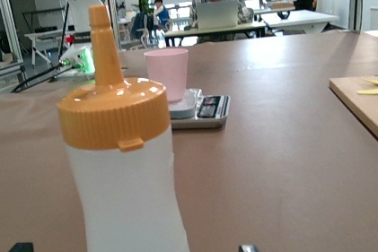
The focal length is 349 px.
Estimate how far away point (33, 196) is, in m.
0.41
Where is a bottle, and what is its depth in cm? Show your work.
Position in the image: (128, 213)
Endpoints: (76, 182), (173, 166)
Size in pixels = √((173 − 76)² + (182 − 166)²) = 98 px
Real size ≈ 4.3 cm
Distance from the camera = focal length × real size ÷ size in pixels = 349 × 4.3 ÷ 98 = 15.3 cm
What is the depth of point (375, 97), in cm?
57.5
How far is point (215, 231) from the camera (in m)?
0.31
